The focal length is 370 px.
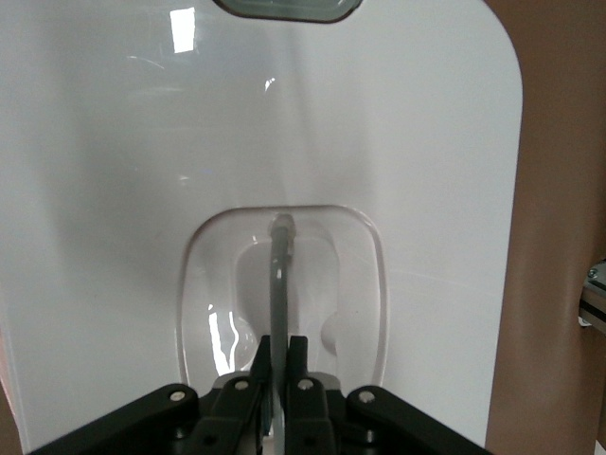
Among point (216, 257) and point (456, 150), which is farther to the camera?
point (456, 150)

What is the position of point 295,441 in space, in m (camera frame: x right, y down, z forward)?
(-0.002, 0.049, 0.085)

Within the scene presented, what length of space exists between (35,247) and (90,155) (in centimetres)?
7.2

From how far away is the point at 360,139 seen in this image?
0.887 feet

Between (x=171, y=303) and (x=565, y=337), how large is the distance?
17.81 inches

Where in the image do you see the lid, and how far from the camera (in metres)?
[398, 143], 0.281 metres

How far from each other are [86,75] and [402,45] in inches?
8.19

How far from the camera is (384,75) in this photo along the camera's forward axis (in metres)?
0.259

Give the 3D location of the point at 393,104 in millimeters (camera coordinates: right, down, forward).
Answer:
(64, -93, 269)

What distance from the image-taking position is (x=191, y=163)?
9.83 inches

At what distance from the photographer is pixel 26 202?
236 millimetres

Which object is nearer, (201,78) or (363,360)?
(201,78)

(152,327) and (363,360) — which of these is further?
(363,360)

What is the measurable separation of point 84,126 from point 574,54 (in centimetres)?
44.0

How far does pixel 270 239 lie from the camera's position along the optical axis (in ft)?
0.862

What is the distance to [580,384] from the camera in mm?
466

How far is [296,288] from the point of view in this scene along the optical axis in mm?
277

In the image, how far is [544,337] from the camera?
1.444ft
